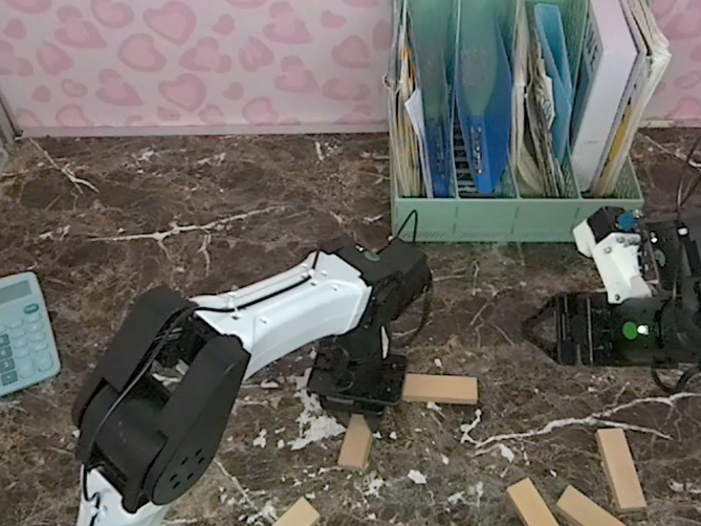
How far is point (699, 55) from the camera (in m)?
1.171
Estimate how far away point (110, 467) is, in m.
0.572
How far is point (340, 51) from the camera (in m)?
1.167
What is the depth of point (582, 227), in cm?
76.1
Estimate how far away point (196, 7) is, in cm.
111.0
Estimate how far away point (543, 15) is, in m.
1.012
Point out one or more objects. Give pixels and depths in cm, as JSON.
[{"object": "wooden block right upright", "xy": [621, 469], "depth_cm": 88.4}, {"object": "wooden block slanted right", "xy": [582, 509], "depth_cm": 85.2}, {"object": "wooden block", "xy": [534, 509], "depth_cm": 85.3}, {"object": "teal desk calculator", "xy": [0, 340], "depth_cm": 98.2}, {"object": "blue plastic folders", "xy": [475, 134], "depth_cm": 120.3}, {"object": "white thick binder", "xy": [605, 147], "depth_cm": 106.3}]
